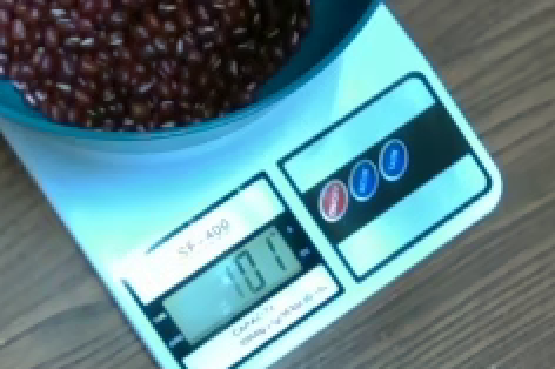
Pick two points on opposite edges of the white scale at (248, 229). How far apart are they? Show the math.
Physical span ≈ 15.2 cm
Edge pixels: (95, 267), (420, 51)
Span in pixels = sqrt((420 - 95)^2 + (267 - 51)^2) = 390 px
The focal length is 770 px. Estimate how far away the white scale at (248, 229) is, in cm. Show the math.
Distance = focal length * physical span / span in pixels = 770 * 15.2 / 390 = 30.0 cm
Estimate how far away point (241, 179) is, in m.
0.290
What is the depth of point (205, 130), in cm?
21.4
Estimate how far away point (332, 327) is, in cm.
30.5
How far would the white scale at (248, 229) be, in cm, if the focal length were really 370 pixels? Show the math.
Distance = focal length * physical span / span in pixels = 370 * 15.2 / 390 = 14.4 cm
